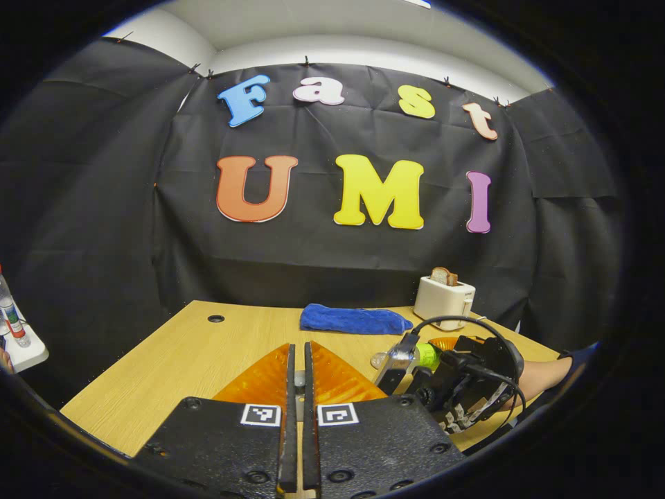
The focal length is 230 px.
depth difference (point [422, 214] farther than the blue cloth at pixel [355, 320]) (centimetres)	15.4
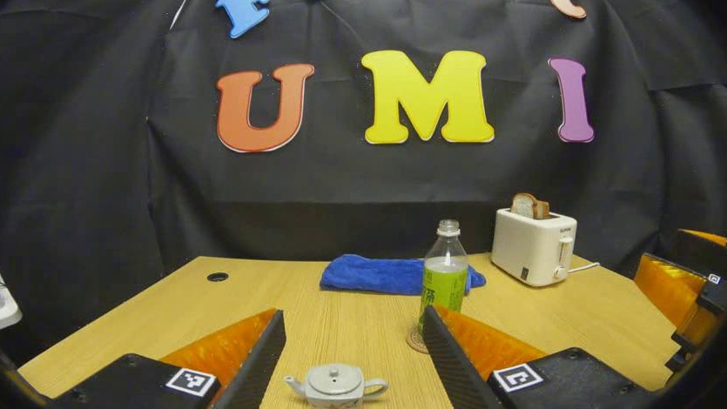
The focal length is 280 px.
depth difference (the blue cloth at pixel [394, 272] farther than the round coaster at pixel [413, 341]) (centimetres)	20.6
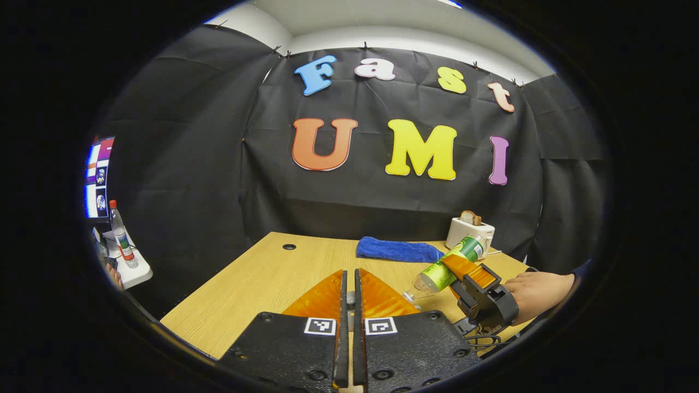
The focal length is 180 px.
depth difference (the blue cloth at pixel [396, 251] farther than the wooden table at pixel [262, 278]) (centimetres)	21.5
